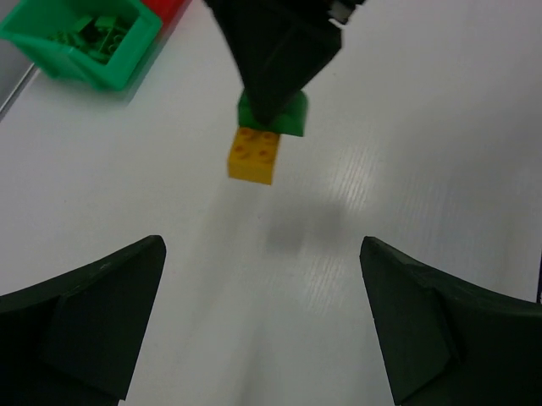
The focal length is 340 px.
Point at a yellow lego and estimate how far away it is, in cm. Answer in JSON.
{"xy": [255, 148], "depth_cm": 22.0}
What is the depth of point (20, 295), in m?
0.084
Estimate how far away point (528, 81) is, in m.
0.347
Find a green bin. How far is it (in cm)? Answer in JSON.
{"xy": [35, 20], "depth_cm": 48.0}
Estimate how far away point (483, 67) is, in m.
0.366
